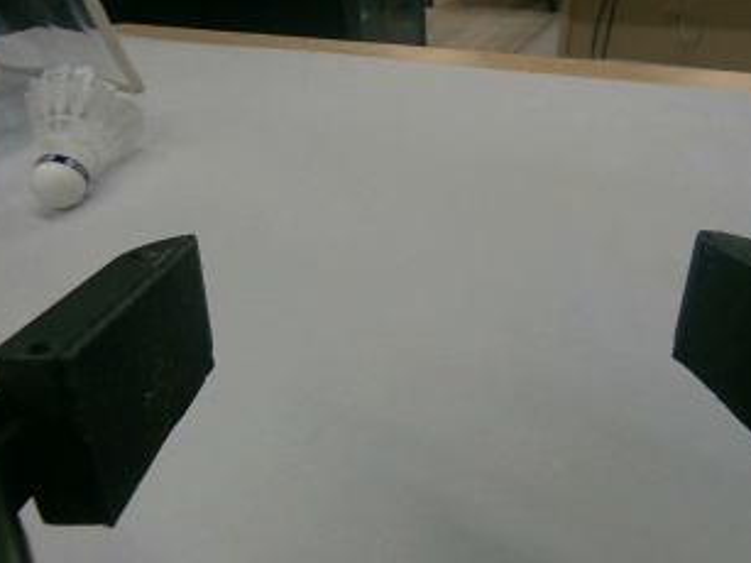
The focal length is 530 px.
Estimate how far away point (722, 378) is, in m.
0.088
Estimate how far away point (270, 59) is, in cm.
47.1
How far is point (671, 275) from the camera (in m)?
0.218
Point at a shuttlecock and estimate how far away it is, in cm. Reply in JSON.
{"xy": [77, 128], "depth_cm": 30.0}
